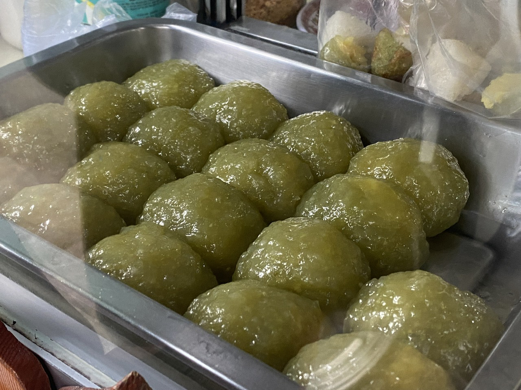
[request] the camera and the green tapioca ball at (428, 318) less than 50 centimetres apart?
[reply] yes
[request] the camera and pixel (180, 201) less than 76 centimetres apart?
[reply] yes
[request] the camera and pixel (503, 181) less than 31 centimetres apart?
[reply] no
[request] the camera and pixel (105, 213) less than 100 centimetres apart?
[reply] yes
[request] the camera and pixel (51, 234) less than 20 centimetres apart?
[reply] no
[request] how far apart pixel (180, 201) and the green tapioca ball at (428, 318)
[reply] 16 centimetres
